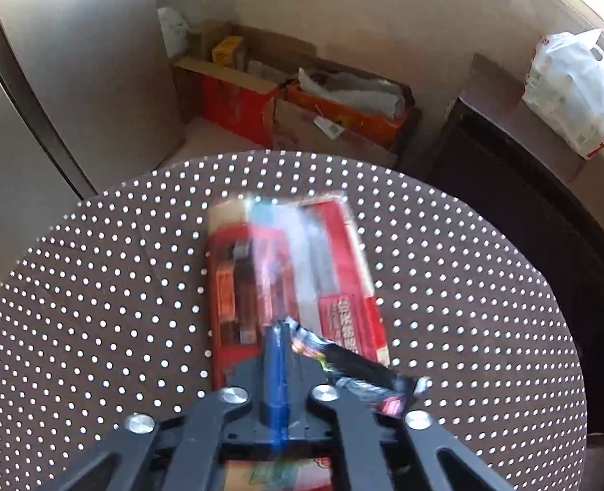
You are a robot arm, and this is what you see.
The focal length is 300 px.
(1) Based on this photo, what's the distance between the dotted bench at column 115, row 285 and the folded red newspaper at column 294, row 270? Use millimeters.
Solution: 104 millimeters
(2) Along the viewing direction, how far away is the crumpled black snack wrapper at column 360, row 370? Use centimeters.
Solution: 11.4 centimeters
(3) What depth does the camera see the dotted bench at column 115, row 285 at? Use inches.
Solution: 5.8 inches
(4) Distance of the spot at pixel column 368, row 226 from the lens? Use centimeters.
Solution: 18.7 centimeters
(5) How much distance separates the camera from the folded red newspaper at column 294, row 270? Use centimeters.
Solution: 14.6 centimeters
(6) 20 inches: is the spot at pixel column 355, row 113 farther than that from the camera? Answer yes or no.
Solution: Yes
